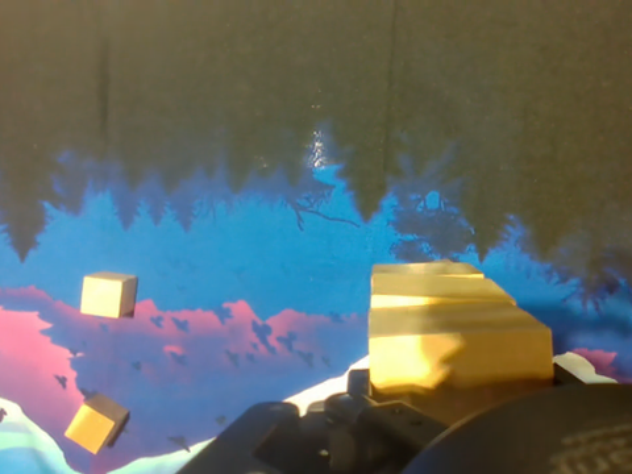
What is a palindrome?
A palindrome is a word or phrase that reads the same forwards and backwards.
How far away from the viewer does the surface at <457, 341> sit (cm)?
~16.4 centimetres
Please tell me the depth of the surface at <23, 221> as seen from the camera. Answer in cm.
~50.2 centimetres
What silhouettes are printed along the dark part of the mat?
Pointed evergreen trees
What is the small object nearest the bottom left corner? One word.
Block
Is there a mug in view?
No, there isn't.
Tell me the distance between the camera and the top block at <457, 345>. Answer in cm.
~16.4 centimetres
